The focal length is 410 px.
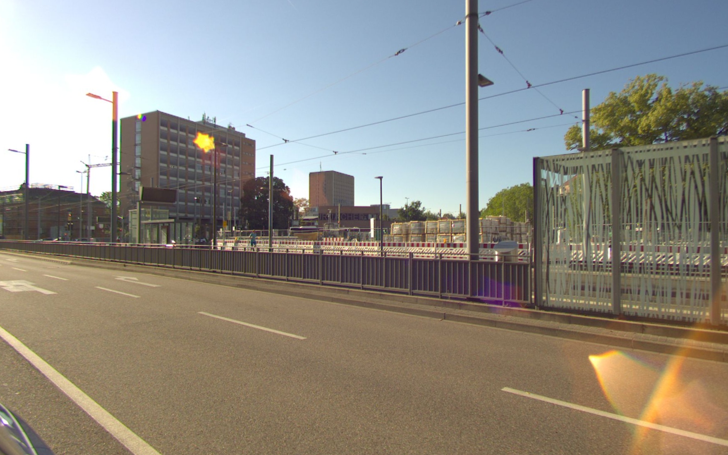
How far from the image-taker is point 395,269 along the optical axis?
9.45 m

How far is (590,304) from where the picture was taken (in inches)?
278

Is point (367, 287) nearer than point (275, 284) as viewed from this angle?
Yes

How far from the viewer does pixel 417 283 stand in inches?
357

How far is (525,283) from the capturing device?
7.63 metres

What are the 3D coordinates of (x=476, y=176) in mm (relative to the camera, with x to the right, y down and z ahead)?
(2267, -1007, 8419)

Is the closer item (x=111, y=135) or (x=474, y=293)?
(x=474, y=293)

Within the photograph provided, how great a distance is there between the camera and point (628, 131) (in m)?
49.8

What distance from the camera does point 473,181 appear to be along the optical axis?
8.44 meters

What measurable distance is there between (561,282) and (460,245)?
1654cm

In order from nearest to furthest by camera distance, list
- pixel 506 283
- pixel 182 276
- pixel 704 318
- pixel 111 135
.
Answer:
pixel 704 318 < pixel 506 283 < pixel 182 276 < pixel 111 135

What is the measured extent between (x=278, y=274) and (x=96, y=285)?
5.89m

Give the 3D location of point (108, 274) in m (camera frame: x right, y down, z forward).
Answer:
(-10.90, 1.93, 17.20)

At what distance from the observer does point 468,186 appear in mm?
8482

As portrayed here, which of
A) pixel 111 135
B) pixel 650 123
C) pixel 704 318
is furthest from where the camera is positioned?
pixel 650 123

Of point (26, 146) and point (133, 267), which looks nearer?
point (133, 267)

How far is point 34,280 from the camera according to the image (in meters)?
13.8

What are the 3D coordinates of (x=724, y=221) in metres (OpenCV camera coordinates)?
(5.00, -0.08, 5.92)

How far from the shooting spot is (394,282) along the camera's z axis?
9.42m

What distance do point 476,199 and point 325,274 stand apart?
4450 millimetres

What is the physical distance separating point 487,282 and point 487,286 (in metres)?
0.08

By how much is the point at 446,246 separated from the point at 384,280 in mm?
15250

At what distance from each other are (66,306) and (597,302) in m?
10.5
